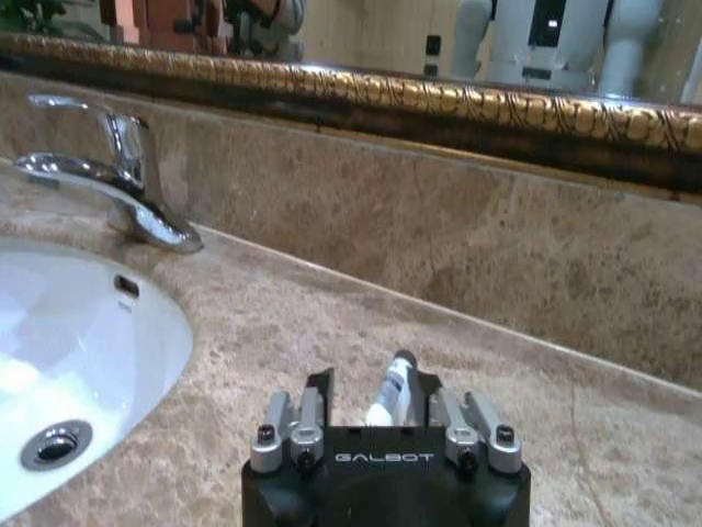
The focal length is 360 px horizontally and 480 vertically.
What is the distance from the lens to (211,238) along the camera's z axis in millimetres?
496

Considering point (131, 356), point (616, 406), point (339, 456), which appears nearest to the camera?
point (339, 456)

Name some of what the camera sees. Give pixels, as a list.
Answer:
- small white tube (392, 393)

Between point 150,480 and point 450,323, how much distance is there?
28.4 cm

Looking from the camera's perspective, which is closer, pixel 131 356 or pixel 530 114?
pixel 530 114

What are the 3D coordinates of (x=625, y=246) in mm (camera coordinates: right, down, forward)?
(251, -17, 325)

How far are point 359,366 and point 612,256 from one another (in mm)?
249

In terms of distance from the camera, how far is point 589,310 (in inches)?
13.61

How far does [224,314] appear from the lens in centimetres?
34.9

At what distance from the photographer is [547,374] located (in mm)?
323

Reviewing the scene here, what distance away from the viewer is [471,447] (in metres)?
0.120

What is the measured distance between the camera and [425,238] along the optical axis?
395 mm

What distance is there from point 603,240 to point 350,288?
10.08 inches

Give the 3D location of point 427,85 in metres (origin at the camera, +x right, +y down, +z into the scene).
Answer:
(0.075, -0.141, 0.360)

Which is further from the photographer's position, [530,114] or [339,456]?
[530,114]

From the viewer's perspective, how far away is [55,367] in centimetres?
47.2

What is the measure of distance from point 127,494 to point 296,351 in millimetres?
147

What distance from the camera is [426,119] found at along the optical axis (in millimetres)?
370
